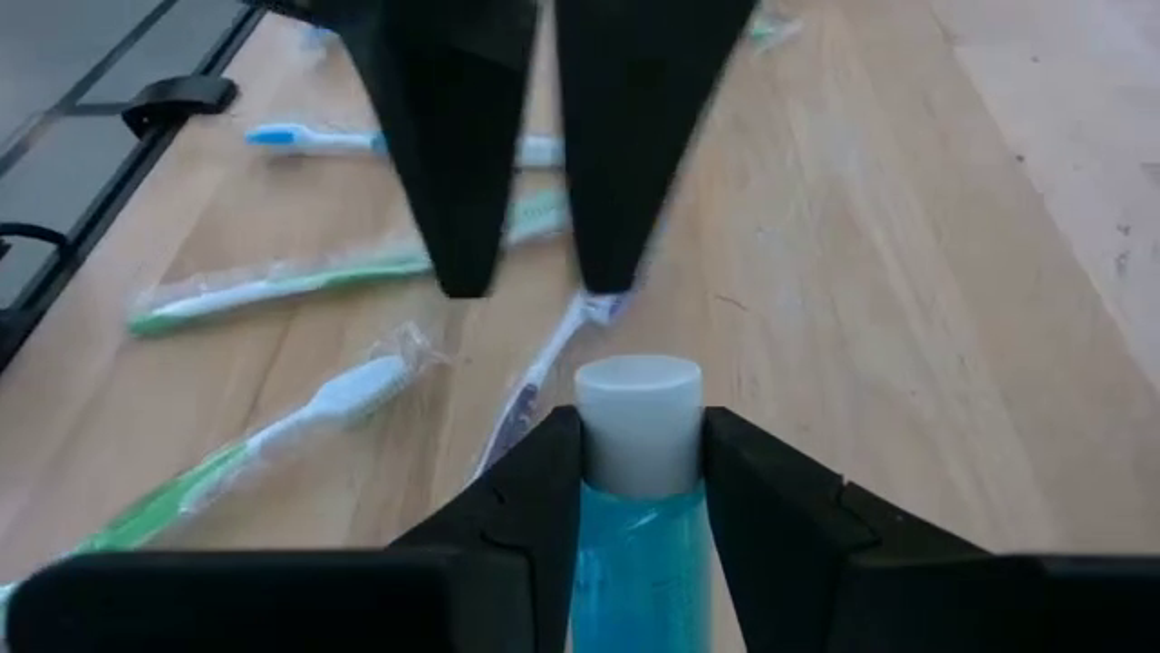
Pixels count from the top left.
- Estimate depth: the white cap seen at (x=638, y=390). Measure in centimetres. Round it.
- 9 centimeters
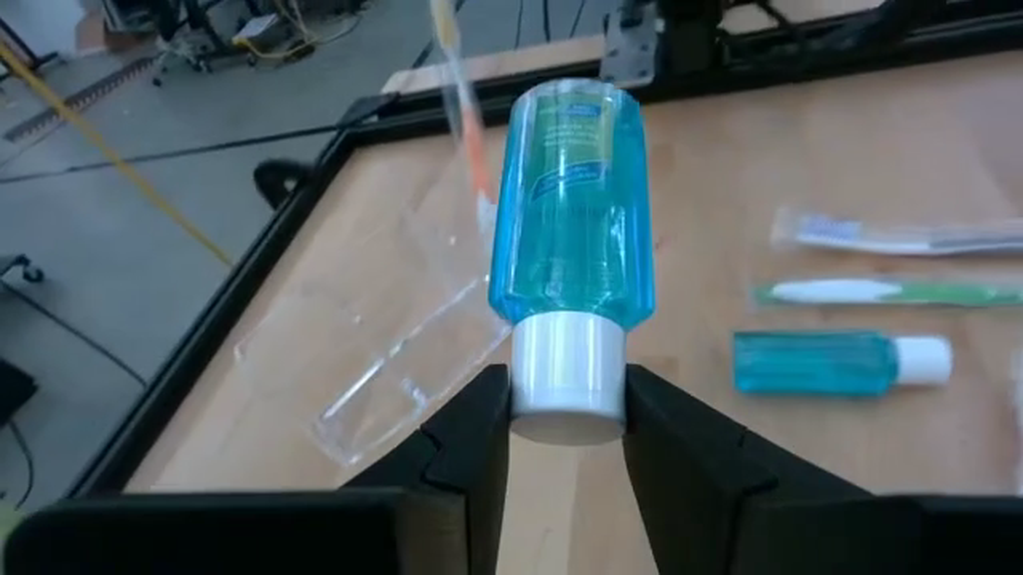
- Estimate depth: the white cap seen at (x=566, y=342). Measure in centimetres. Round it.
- 9 centimeters
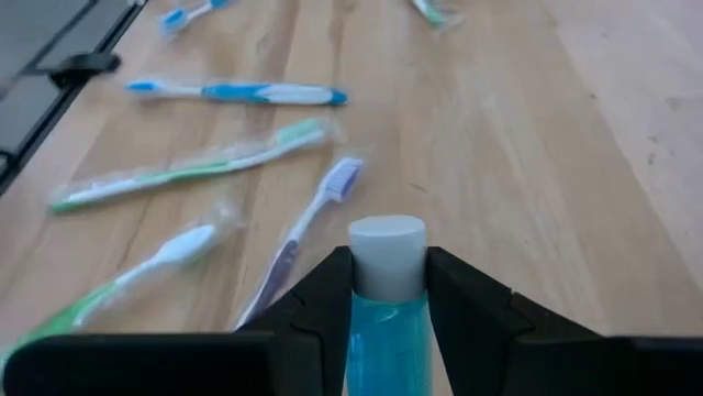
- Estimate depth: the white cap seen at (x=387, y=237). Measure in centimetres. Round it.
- 9 centimeters
